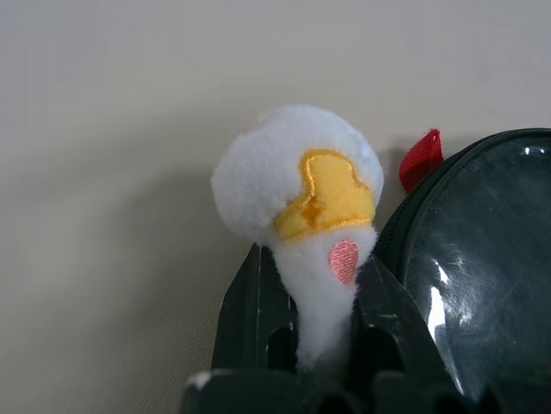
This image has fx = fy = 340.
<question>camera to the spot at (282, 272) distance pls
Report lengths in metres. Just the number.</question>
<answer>0.07</answer>
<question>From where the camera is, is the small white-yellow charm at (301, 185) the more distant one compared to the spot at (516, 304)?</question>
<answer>no</answer>
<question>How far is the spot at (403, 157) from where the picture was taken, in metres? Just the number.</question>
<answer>0.14</answer>
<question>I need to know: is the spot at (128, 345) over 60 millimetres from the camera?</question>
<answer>yes</answer>
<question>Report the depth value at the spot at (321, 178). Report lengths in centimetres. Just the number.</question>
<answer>7</answer>
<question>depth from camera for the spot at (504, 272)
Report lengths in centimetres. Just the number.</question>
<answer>12</answer>
